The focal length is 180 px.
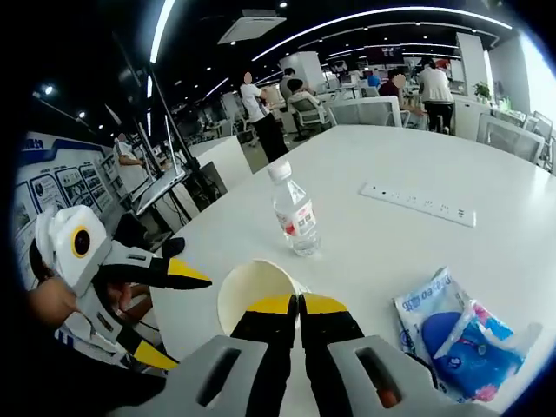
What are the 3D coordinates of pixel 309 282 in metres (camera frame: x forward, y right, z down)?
(0.305, 0.031, 0.128)

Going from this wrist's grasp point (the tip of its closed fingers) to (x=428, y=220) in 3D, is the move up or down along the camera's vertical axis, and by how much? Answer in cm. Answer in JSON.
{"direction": "up", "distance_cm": 3.4}

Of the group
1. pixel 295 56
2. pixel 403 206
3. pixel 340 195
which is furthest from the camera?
pixel 295 56

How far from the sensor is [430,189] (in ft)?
1.24

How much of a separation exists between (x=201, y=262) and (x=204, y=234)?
0.393ft

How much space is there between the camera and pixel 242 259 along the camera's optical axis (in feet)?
1.30

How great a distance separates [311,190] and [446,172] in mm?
440

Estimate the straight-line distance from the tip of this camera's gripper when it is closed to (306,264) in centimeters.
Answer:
21.8

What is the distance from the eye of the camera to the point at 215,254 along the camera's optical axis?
43.2cm

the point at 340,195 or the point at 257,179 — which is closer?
the point at 340,195

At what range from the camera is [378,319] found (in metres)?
0.21

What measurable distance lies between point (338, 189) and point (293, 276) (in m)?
0.28

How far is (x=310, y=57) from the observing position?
11.054 ft

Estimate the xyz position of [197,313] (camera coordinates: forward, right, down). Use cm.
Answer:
(30.2, -19.8, 21.6)

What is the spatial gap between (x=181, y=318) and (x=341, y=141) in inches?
35.23

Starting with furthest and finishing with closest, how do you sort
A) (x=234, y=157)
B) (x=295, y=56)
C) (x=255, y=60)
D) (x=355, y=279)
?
(x=255, y=60) → (x=295, y=56) → (x=234, y=157) → (x=355, y=279)

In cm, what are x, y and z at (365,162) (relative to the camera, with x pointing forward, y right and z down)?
(57.5, 25.0, -16.2)

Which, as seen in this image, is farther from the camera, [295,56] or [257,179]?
[295,56]

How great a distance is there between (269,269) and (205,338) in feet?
0.89

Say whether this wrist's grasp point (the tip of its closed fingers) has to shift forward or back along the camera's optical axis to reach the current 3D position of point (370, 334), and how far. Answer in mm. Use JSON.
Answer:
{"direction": "forward", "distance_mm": 72}

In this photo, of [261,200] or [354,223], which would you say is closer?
[354,223]

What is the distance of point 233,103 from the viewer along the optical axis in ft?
14.26

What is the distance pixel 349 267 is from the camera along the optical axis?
11.98 inches

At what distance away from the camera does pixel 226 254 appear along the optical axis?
423 mm

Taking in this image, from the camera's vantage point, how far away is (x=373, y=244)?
0.32 meters

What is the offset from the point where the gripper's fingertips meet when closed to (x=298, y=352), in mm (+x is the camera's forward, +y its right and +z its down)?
(82, -2, 154)

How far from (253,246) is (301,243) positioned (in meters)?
0.14
